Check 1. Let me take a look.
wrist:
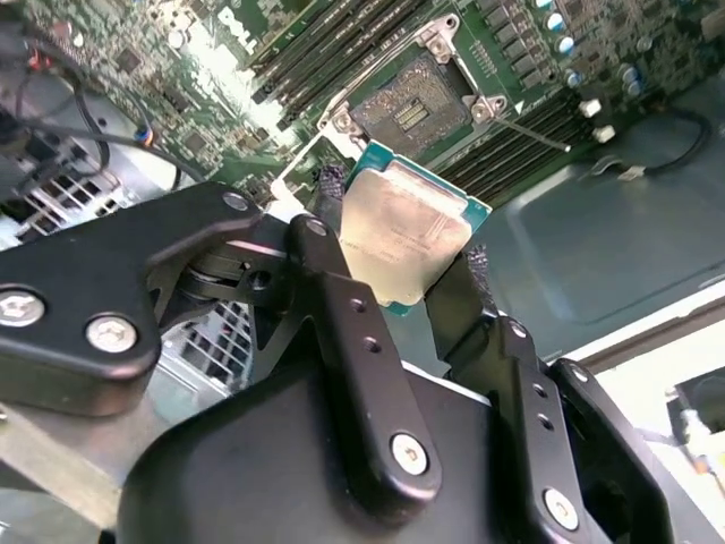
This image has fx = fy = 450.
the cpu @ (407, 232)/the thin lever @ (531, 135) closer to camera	The cpu.
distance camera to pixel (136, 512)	2.0 inches.
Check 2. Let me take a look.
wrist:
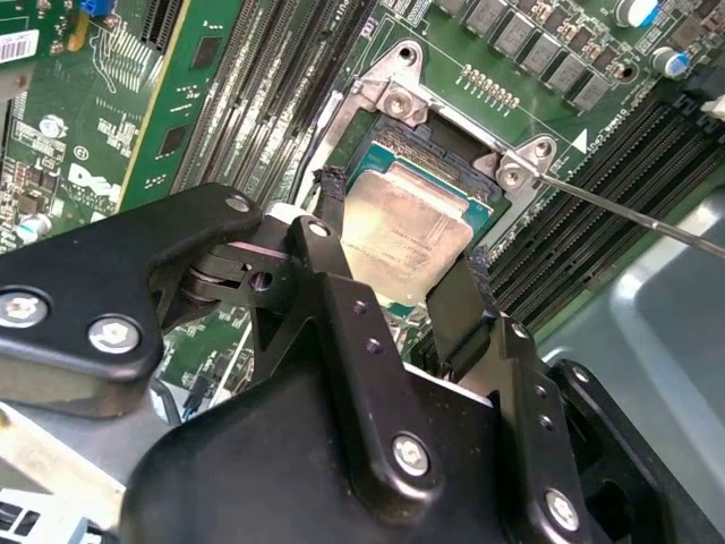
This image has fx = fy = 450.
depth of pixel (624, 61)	5.4 inches.
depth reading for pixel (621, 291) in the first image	8.1 inches.
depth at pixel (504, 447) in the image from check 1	3.2 inches.
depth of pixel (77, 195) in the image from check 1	11.8 inches.
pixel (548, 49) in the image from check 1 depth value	10.1 inches.
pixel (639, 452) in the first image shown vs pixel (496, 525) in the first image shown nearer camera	Pixel (496, 525) in the first image shown.
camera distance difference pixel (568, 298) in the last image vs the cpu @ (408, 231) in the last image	1.7 inches.
